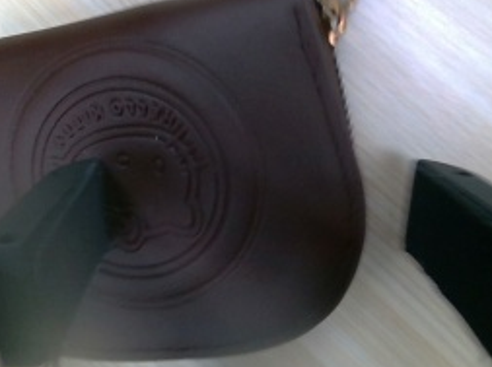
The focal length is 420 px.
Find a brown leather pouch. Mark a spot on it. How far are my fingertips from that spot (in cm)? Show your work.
Where the fingertips would meet: at (250, 189), depth ≈ 11.2 cm
Brown leather pouch: at (181, 88), depth ≈ 8.9 cm
Ahead = object depth - fingertip depth = 8.9 - 11.2 = -2.3 cm
Right of the fingertips ≈ -1.6 cm
Down from the fingertips ≈ -2.3 cm
Straight-line distance = √(ahead² + right² + down²) = √((-2.3)² + (-1.6)² + (-2.3)²) = 3.6 cm
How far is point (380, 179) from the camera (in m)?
0.113
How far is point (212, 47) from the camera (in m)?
0.087
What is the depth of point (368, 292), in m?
0.120
